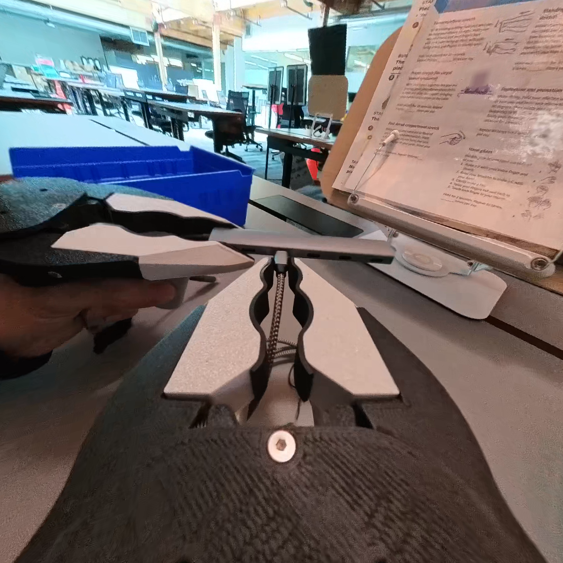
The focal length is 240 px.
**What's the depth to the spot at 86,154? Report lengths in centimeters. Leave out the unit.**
39.4

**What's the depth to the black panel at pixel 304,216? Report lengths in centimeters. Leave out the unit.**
52.2

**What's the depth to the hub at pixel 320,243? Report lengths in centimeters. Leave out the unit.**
15.4

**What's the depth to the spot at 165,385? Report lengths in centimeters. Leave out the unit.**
6.5

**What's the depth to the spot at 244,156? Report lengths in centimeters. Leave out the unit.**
460.7

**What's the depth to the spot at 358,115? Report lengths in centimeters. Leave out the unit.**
32.3

